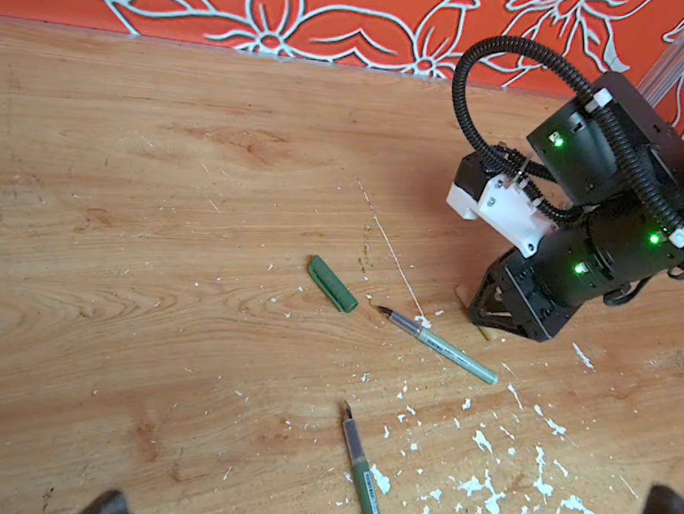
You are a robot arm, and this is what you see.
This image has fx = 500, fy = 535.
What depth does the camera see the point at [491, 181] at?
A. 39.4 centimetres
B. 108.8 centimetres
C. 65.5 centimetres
A. 39.4 centimetres
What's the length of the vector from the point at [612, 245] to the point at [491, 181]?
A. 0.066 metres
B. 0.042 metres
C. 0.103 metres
C. 0.103 metres
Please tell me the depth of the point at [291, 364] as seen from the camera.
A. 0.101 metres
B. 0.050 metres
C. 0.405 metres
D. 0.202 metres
C. 0.405 metres
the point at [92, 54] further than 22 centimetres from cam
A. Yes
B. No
A. Yes
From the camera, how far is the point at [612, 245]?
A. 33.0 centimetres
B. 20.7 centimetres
A. 33.0 centimetres
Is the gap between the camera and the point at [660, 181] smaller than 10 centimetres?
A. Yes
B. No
B. No
